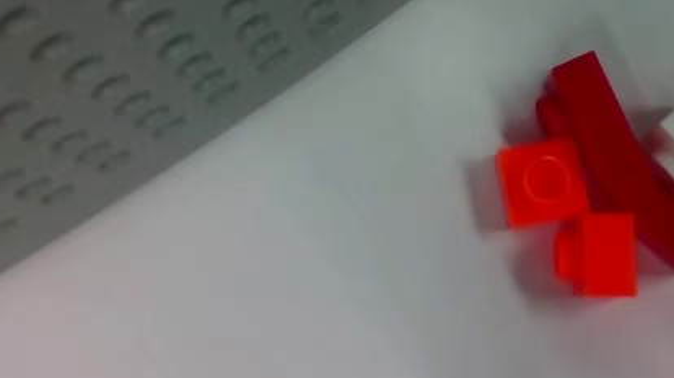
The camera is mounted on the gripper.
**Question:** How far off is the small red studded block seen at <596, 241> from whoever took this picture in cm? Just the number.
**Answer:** 18.4

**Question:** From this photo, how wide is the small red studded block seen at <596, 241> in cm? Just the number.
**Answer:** 1.4

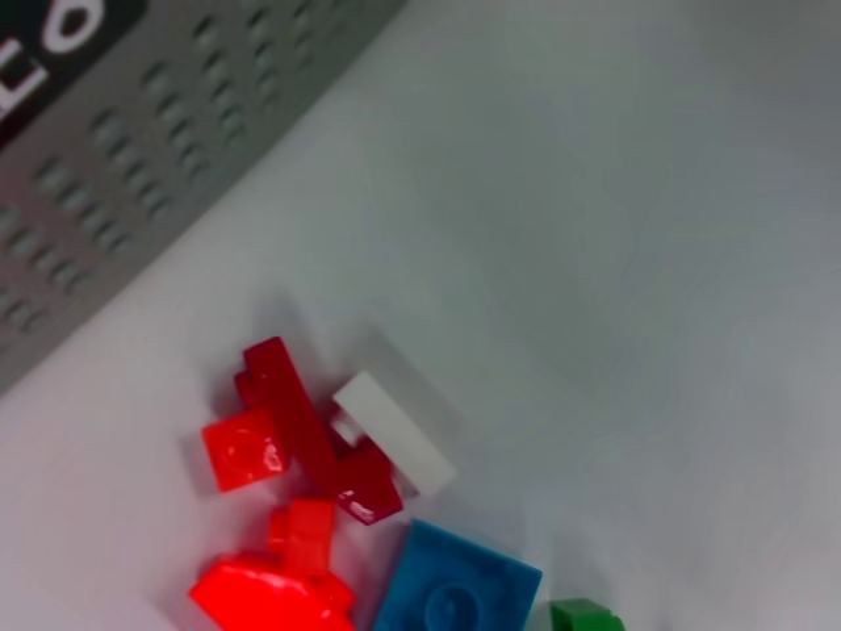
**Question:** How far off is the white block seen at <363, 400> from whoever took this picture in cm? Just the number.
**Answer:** 18.0

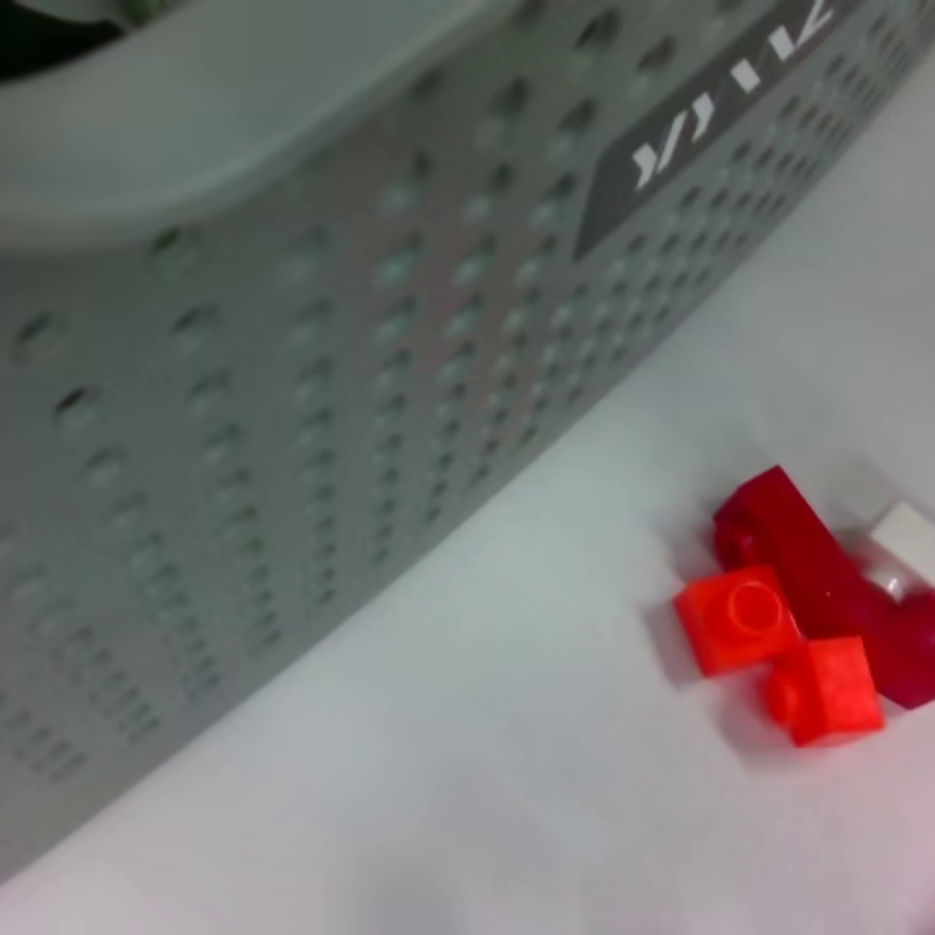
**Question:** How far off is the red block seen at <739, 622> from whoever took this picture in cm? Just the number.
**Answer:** 20.2

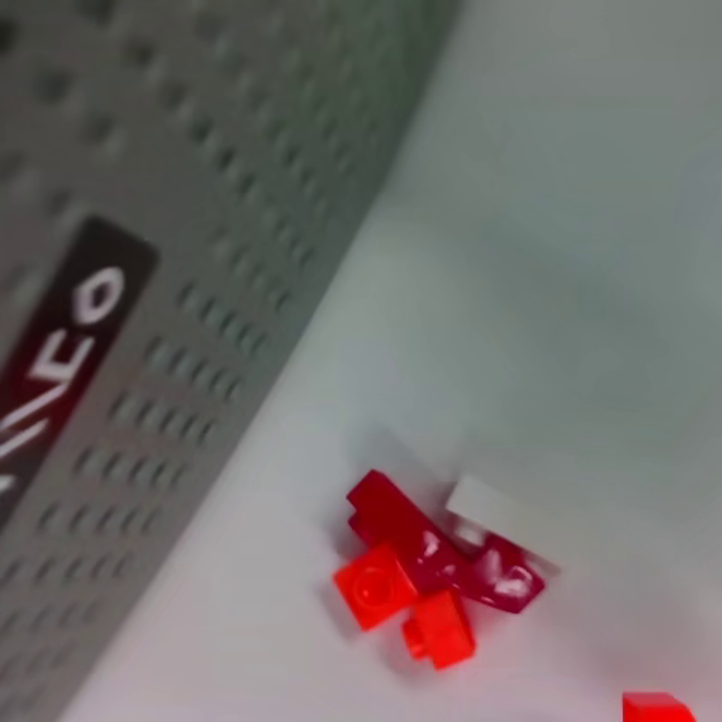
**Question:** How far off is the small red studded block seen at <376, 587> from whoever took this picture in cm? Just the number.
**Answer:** 20.9

